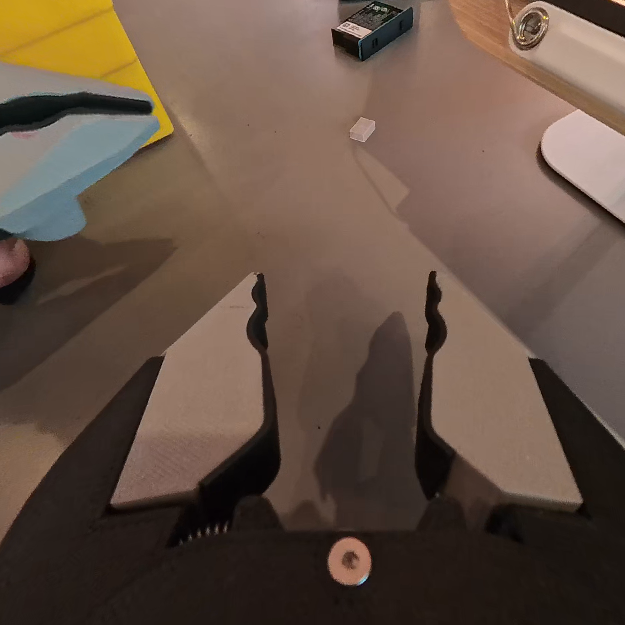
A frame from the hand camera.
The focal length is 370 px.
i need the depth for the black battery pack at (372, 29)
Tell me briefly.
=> It's 10.9 inches away.
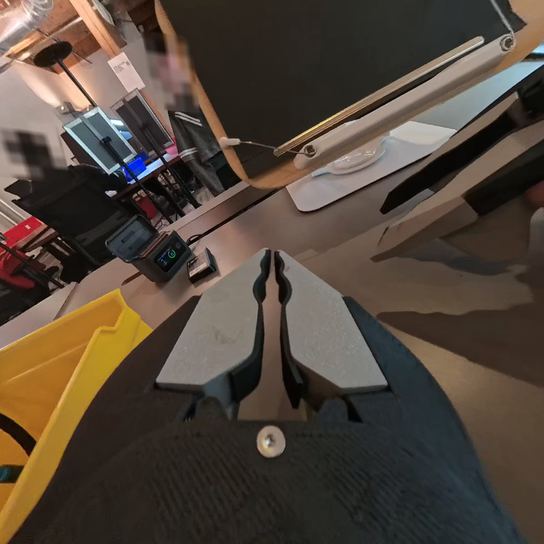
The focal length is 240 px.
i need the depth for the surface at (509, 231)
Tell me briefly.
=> It's 5.0 inches away.
